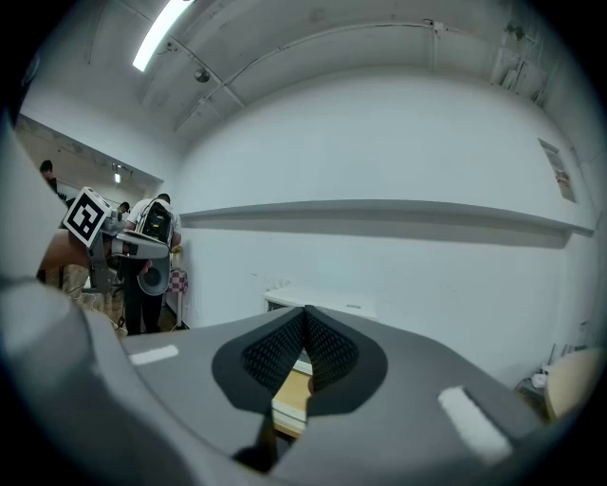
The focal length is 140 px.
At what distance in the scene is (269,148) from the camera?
1.033 meters

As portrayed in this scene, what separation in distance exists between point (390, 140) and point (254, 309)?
144.2 centimetres

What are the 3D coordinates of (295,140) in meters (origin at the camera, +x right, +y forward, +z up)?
(-0.057, 0.934, 0.715)

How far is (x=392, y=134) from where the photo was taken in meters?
0.652

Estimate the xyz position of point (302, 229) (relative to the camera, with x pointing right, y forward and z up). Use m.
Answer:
(-0.008, 0.951, 0.062)

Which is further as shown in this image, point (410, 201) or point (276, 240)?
point (276, 240)

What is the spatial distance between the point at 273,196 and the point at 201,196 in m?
1.063

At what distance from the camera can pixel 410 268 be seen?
2.134 ft

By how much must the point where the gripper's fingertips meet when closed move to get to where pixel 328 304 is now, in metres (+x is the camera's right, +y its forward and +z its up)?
(0.096, 0.368, -0.177)

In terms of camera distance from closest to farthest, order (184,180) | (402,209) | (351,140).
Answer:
1. (402,209)
2. (351,140)
3. (184,180)

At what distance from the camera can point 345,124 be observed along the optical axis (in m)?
0.789

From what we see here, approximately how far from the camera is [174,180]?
2065mm

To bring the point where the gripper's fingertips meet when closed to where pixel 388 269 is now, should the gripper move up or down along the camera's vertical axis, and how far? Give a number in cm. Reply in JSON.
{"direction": "down", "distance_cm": 11.1}

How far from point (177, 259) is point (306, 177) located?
210.7 centimetres

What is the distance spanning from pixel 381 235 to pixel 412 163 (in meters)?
0.421

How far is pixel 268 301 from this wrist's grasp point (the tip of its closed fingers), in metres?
0.481

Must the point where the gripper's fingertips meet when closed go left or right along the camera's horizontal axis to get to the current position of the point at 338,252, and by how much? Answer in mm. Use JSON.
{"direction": "right", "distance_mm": 212}

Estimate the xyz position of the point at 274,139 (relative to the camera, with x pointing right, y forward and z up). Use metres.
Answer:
(-0.237, 1.038, 0.822)

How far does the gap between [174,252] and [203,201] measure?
38.41 inches

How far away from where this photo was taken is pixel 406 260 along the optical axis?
66.6cm

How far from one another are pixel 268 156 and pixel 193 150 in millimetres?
2200

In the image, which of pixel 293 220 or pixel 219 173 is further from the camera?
pixel 219 173

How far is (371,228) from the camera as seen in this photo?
0.773m

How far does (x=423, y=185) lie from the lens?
1.814 ft

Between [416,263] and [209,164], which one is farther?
[209,164]

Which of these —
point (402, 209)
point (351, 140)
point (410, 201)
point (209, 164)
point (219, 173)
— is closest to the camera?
point (410, 201)

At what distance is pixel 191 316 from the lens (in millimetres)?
1367
